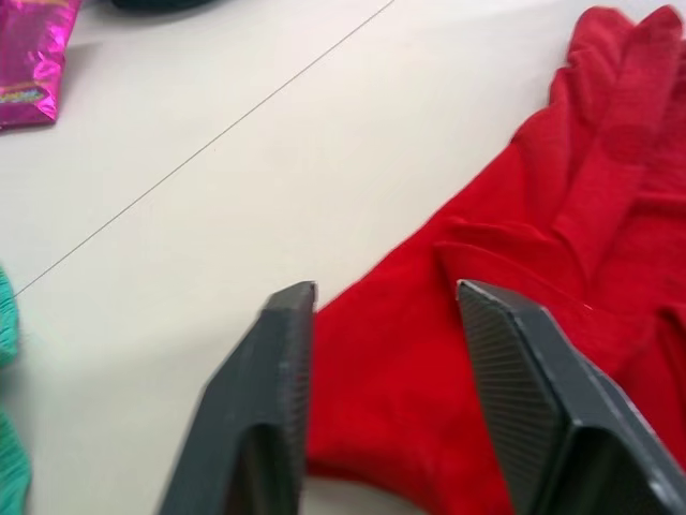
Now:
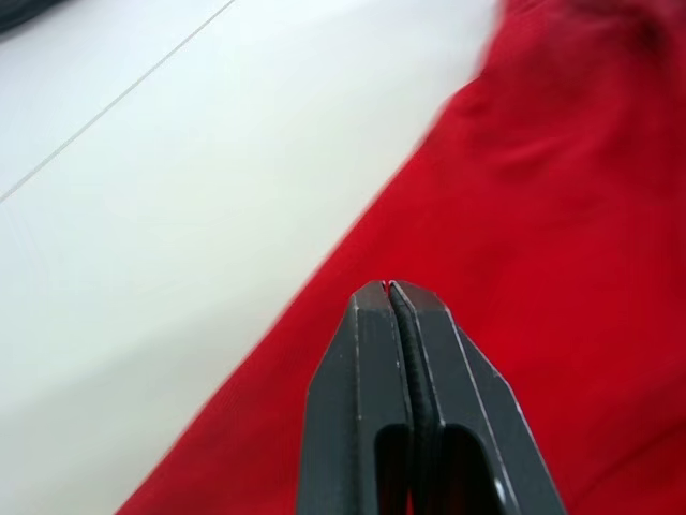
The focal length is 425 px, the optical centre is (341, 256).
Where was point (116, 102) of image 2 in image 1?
[287, 74]
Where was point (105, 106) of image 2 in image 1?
[279, 76]
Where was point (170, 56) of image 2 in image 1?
[327, 46]
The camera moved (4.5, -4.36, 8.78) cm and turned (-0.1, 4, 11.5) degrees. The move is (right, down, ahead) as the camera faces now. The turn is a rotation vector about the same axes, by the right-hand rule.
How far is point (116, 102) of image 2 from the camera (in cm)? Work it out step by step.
Match in image 1: (287, 74)
Lens distortion: small
With the camera's turn undone = (287, 74) rotated by (0.1, -4, -11.5) degrees = (221, 88)
Parallax in x = 221 − 116 = 105 px
Pixels from centre = 221 − 341 = -120 px
Depth = (focal length × move right − pixels from centre × move ahead) / parallax = (425 × 4.5 − (-120) × 8.78) / 105 = (1912.5 − (-1053.6)) / 105 = 2966.1 / 105 = 28.2 cm
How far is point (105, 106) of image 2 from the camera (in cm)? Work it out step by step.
Match in image 1: (279, 76)
Lens distortion: small
With the camera's turn undone = (279, 76) rotated by (0.1, -4, -11.5) degrees = (213, 92)
Parallax in x = 213 − 105 = 108 px
Pixels from centre = 213 − 341 = -128 px
Depth = (focal length × move right − pixels from centre × move ahead) / parallax = (425 × 4.5 − (-128) × 8.78) / 108 = (1912.5 − (-1123.84)) / 108 = 3036.34 / 108 = 28.1 cm
